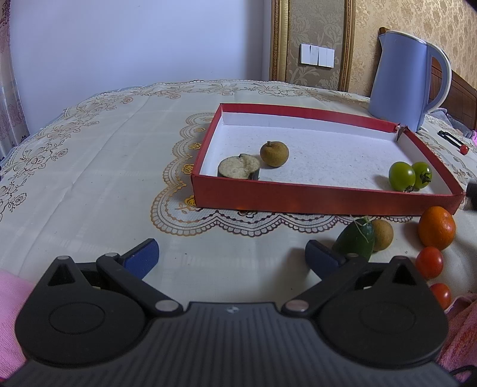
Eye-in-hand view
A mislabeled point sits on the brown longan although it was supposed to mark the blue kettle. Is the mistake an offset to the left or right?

left

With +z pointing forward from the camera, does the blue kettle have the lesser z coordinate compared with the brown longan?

no

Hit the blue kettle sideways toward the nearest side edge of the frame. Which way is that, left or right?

right

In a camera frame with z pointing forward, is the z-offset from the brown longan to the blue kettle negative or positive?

positive

